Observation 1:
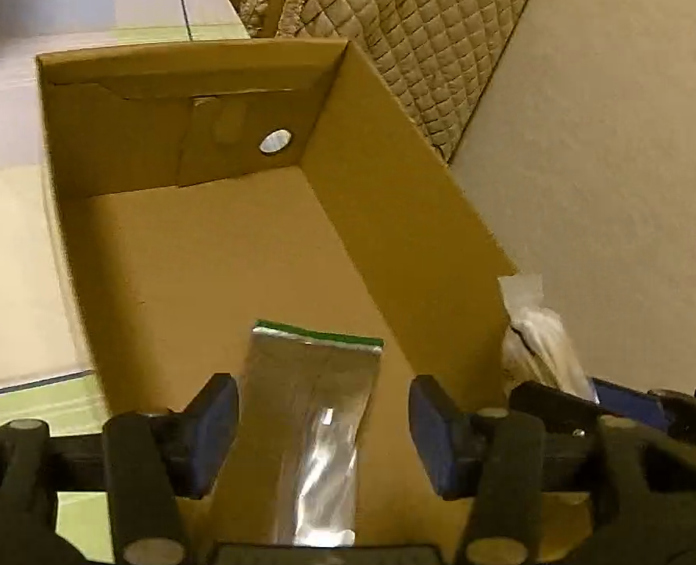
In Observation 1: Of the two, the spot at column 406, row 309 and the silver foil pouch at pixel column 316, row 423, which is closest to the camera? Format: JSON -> {"result": "silver foil pouch at pixel column 316, row 423"}
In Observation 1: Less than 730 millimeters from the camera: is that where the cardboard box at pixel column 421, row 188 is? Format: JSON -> {"result": true}
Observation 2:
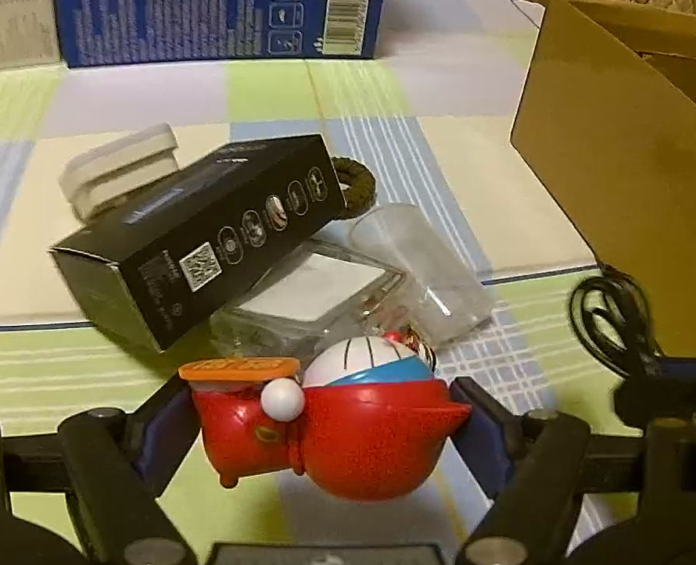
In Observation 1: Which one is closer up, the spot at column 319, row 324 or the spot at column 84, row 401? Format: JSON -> {"result": "spot at column 84, row 401"}
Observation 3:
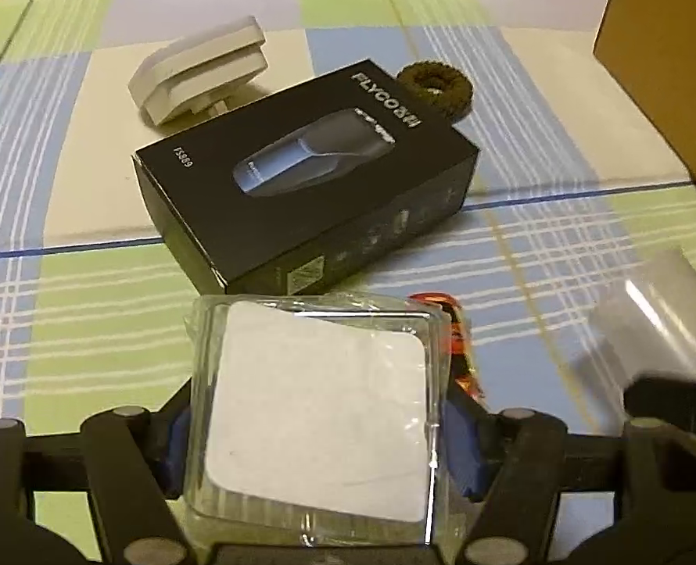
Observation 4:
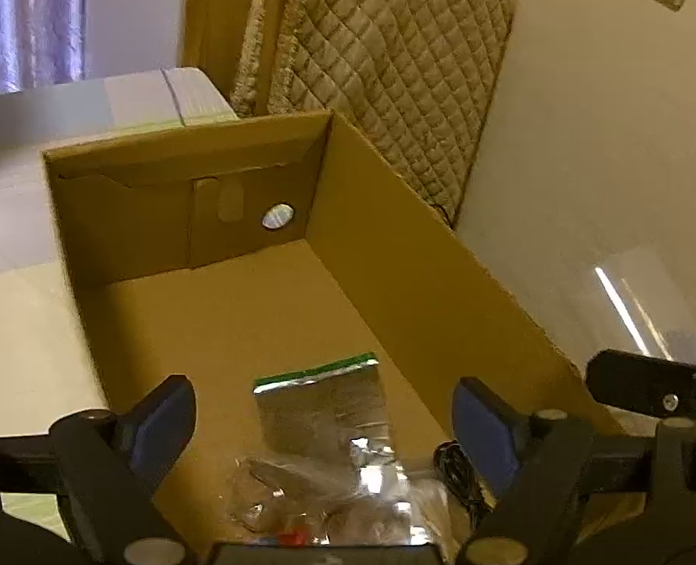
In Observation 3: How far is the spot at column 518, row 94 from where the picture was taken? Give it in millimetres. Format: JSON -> {"result_mm": 348}
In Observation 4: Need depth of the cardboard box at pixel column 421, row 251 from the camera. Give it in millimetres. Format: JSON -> {"result_mm": 372}
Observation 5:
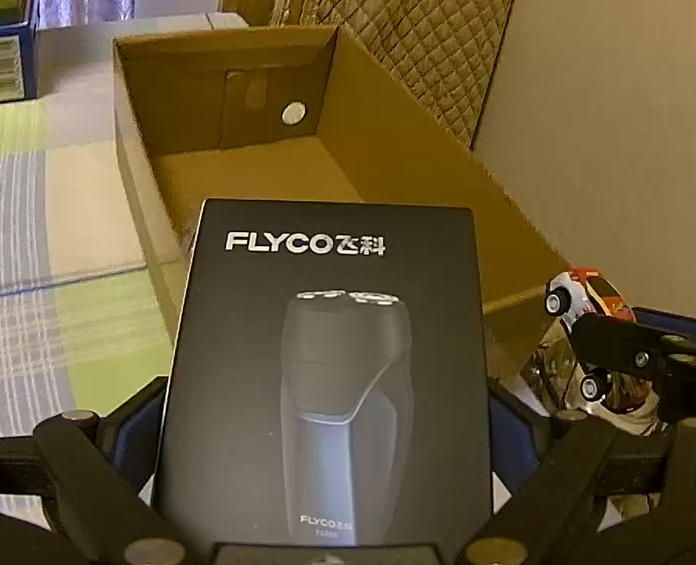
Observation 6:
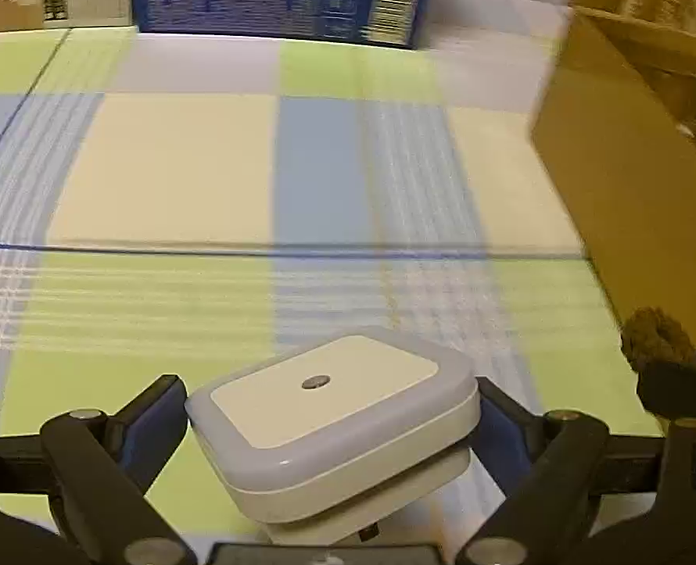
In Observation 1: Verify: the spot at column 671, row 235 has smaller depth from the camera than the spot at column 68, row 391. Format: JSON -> {"result": false}
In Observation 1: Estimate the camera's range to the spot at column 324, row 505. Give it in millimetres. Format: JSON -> {"result_mm": 292}
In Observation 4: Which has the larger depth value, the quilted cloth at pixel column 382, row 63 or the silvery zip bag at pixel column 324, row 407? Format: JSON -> {"result": "quilted cloth"}
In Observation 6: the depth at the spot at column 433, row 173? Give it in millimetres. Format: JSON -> {"result_mm": 431}
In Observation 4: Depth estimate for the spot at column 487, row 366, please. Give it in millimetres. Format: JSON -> {"result_mm": 344}
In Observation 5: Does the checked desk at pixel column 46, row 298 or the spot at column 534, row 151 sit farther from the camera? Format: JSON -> {"result": "spot at column 534, row 151"}
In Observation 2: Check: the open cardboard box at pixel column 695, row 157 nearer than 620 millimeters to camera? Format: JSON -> {"result": true}
